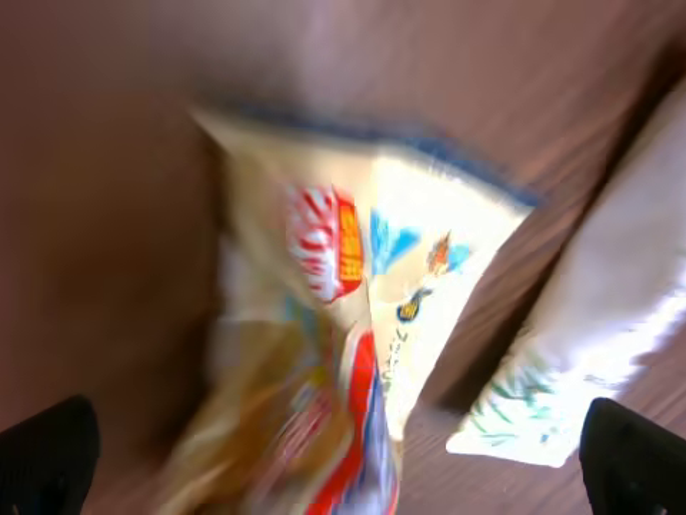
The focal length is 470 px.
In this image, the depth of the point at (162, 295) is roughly 193 mm.
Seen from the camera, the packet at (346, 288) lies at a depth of 148 mm.
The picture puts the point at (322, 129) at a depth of 182 mm.
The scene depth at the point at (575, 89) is 194 mm.
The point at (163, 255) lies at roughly 188 mm from the camera.
